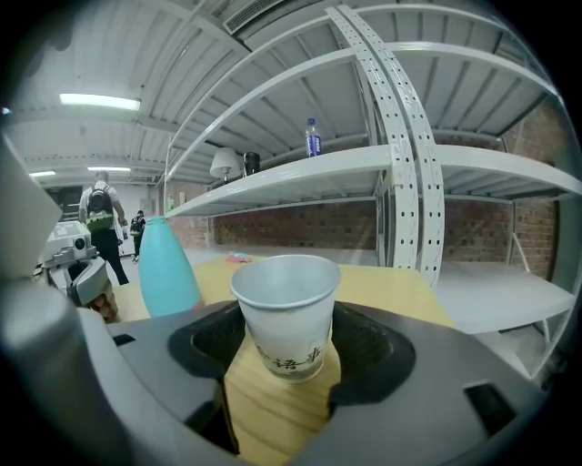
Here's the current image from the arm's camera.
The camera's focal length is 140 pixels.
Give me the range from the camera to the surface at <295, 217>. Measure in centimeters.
110.8 cm
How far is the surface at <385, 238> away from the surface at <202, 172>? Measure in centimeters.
165.8 cm
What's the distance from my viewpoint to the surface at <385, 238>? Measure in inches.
28.2 in
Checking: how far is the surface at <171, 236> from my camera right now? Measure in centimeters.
14.7 cm
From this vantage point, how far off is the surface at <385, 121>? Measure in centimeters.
22.6 cm
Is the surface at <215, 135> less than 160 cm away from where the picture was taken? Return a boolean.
True
